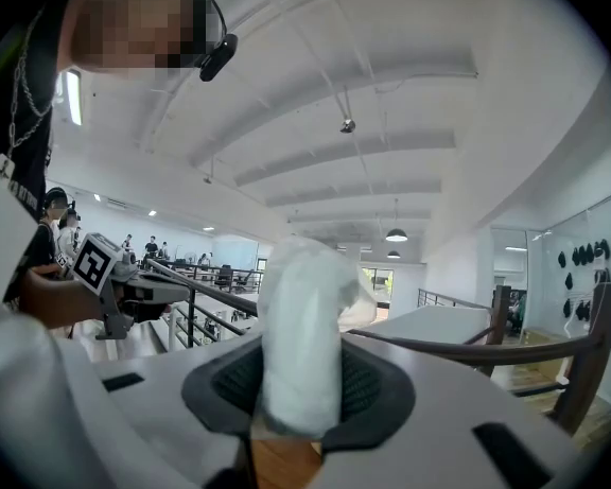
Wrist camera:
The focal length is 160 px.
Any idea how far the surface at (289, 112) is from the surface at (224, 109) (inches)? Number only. 46.1
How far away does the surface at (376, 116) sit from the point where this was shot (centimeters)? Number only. 211.2
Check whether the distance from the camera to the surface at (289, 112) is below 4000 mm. yes
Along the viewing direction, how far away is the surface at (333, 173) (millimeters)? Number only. 3886
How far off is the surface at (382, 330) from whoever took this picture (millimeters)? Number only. 1627
